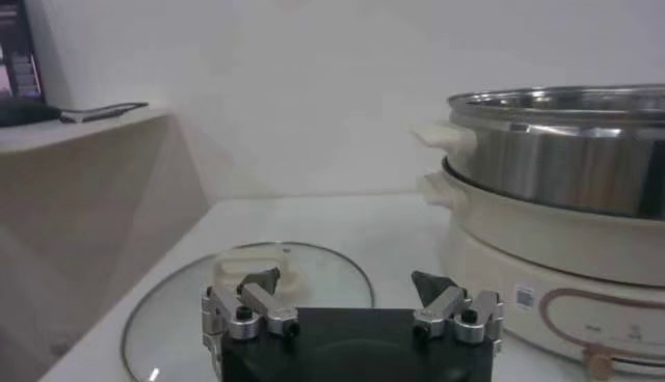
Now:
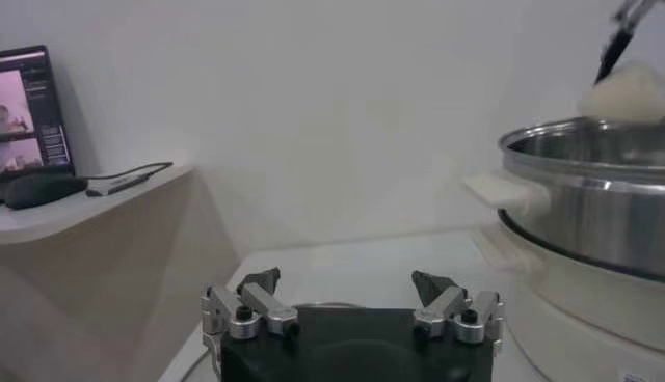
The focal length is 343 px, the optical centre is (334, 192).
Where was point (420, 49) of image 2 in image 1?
[397, 14]
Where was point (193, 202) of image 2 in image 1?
[167, 147]
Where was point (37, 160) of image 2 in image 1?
[6, 89]
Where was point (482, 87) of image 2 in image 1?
[451, 58]
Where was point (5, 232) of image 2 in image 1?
out of view
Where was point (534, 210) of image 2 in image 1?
[463, 149]
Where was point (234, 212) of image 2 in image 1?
[207, 159]
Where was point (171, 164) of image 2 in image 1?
[146, 105]
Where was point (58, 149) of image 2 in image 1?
[29, 80]
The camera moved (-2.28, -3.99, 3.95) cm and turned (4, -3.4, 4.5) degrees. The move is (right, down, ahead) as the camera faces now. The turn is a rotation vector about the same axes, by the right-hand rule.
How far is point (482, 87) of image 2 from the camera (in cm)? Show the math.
Match in image 1: (451, 58)
Lens distortion: small
Corrected for the turn = (451, 58) rotated by (-4, 3.4, -4.5) degrees = (461, 73)
Parallax in x = 461 - 482 = -21 px
Pixels from centre = 461 - 334 = 127 px
Depth = (focal length * move right - pixels from centre * move ahead) / parallax = (343 * (-2.28) - 127 * 3.95) / (-21) = (-782.04 - 501.65) / (-21) = -1283.69 / (-21) = 61.1 cm
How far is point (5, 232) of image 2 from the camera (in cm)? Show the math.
Match in image 1: out of view, so can't triangulate
Estimated depth ~ 36.7 cm
